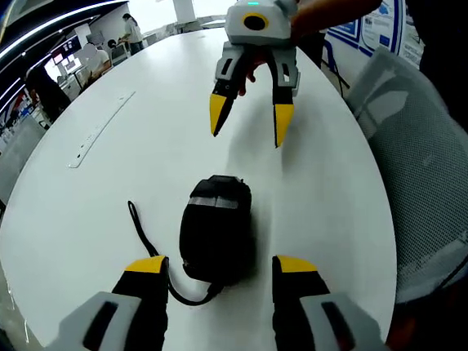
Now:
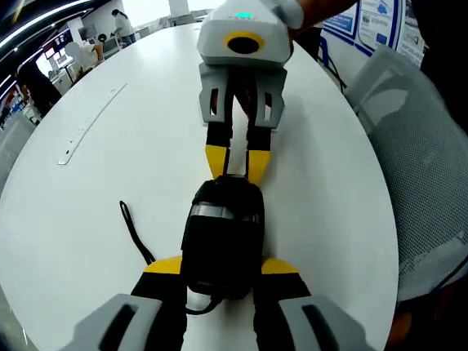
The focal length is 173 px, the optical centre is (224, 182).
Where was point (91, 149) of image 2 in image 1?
[101, 153]
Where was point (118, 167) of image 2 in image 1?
[128, 170]
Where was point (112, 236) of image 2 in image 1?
[120, 233]
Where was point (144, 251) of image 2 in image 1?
[150, 246]
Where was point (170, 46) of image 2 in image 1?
[178, 53]
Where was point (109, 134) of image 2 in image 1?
[119, 138]
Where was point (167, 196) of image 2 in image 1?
[172, 197]
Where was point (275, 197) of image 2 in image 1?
[274, 199]
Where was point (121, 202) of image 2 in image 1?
[129, 202]
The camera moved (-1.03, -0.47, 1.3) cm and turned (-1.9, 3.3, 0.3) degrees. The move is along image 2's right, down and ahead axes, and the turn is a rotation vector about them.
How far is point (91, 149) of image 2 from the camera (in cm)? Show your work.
Same point in image 1: (101, 153)
Lens distortion: too large to triangulate
Estimated depth ≈ 27.8 cm
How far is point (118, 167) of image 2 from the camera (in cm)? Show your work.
Same point in image 1: (128, 170)
Lens distortion: too large to triangulate
Estimated depth ≈ 24.0 cm
